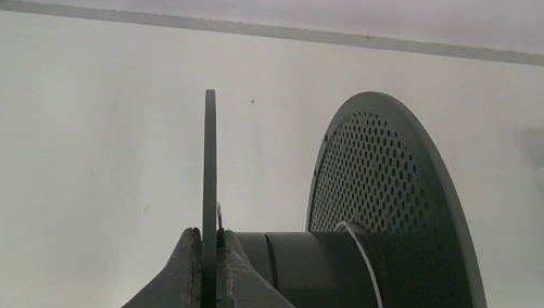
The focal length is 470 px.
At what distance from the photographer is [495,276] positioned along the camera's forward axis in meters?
0.516

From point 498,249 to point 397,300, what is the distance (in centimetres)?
43.4

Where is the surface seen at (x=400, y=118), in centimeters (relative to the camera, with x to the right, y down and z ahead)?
(4.2, -1.2, 16.5)

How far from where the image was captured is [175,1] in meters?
0.610

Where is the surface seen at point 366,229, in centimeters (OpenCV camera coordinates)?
(3.5, 2.9, 17.9)

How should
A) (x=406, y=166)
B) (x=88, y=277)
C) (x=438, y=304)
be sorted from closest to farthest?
(x=438, y=304) → (x=406, y=166) → (x=88, y=277)

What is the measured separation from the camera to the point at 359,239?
0.184 meters

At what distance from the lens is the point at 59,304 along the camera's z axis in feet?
1.360

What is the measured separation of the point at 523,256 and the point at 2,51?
2.118 ft

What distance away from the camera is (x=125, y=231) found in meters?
0.462

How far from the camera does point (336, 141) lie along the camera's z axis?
215 millimetres

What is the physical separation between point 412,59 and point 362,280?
0.530 meters

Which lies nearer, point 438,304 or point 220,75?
point 438,304

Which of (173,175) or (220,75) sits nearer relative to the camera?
(173,175)

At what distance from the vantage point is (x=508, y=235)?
542 millimetres

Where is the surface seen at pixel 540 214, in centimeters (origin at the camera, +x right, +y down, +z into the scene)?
(30.3, 7.0, 56.5)

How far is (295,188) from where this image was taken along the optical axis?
0.522 m

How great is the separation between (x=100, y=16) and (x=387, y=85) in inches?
14.99

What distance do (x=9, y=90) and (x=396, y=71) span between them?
48.0 centimetres

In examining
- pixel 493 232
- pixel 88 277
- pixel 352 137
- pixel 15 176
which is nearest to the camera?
pixel 352 137

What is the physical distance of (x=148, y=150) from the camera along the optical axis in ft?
1.679

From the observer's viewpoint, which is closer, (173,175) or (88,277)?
(88,277)

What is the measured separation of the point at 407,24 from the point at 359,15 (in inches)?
2.62
